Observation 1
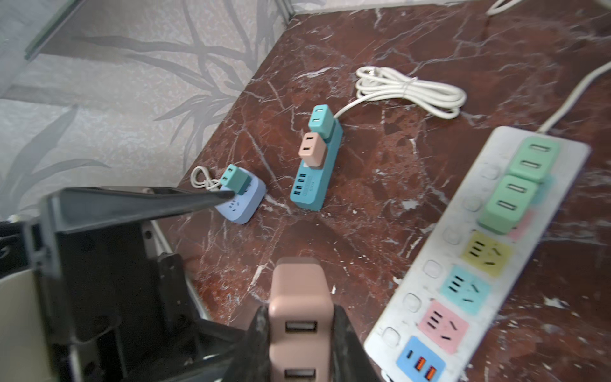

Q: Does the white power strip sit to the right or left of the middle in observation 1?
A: right
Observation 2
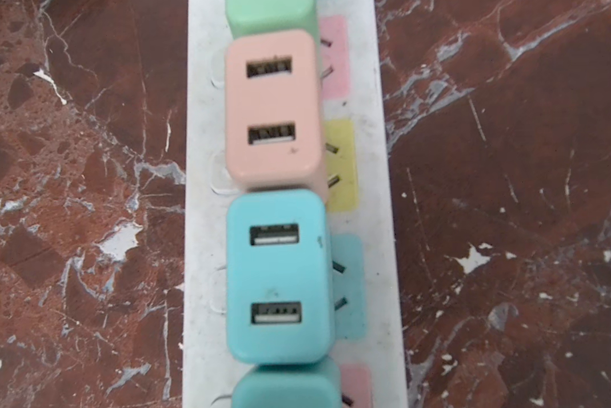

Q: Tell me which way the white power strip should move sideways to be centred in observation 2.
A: right
